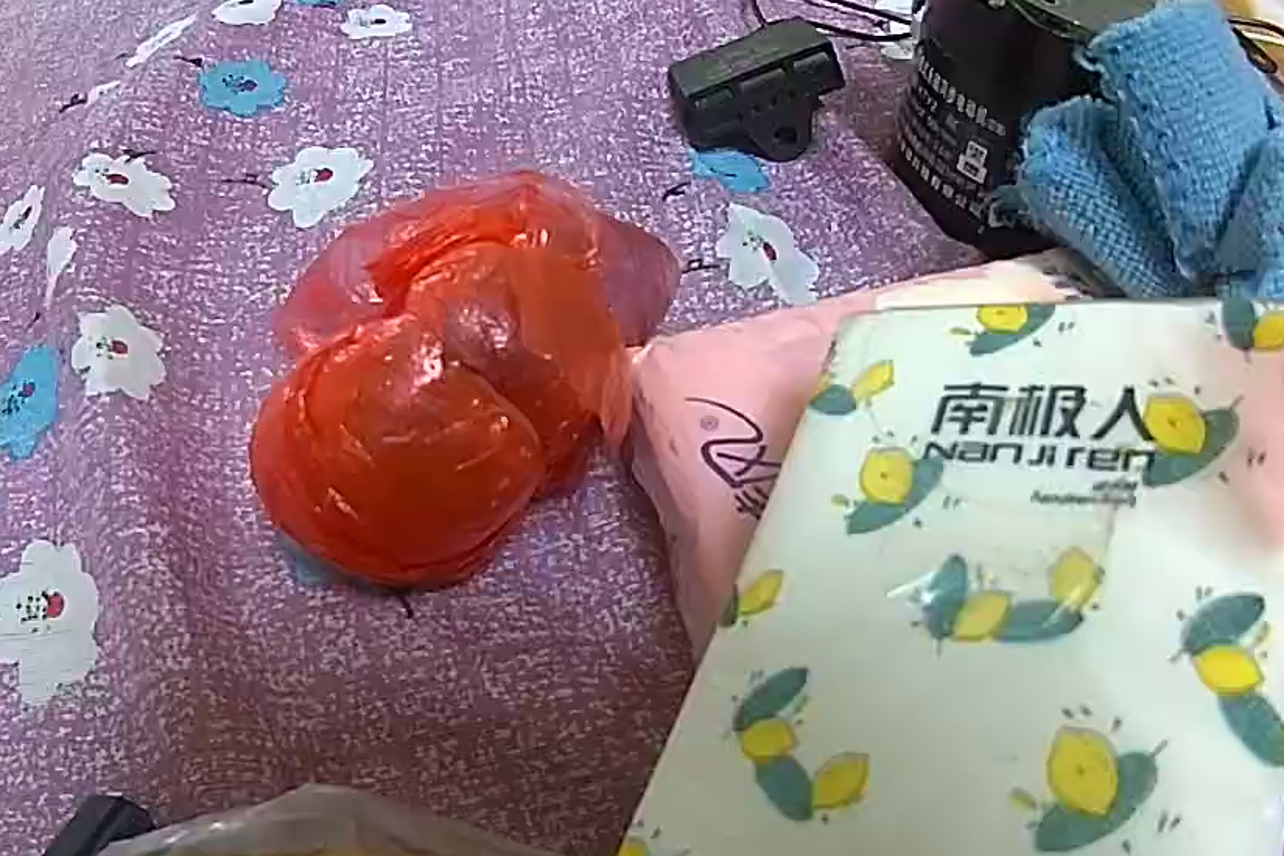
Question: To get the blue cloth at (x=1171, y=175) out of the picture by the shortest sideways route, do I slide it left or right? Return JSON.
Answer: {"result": "right"}

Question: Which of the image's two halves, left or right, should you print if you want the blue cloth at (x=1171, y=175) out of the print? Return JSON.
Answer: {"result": "left"}

